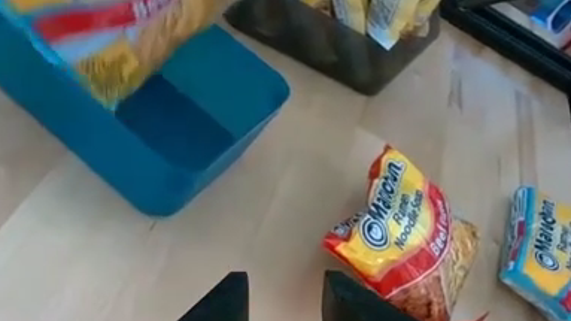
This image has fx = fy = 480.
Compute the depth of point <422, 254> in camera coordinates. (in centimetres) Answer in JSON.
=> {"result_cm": 33.1}
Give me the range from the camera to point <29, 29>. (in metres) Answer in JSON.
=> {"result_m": 0.260}
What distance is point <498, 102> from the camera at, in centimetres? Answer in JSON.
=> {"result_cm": 62.9}
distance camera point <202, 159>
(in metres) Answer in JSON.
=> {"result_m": 0.358}
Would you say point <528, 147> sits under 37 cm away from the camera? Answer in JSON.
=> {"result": false}
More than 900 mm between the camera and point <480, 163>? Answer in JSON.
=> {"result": false}
